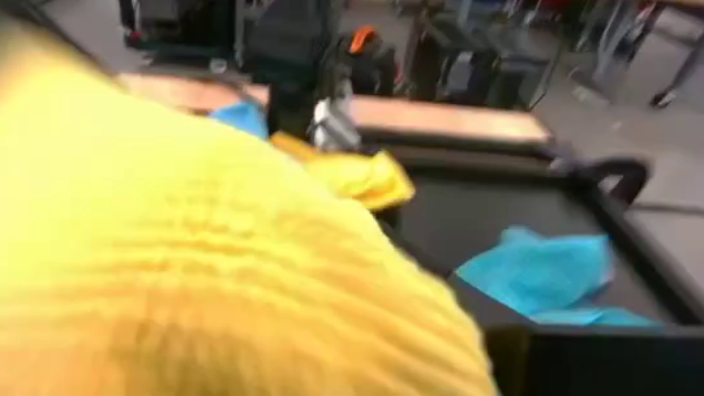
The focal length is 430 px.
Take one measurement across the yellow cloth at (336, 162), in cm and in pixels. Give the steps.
Real size ≈ 16.0 cm
Opposite edges: (273, 135), (412, 195)
Apparent size = √((412 - 273)² + (195 - 135)²) = 151 px
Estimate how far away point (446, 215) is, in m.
0.45
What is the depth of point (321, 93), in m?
0.46
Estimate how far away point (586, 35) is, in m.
3.64
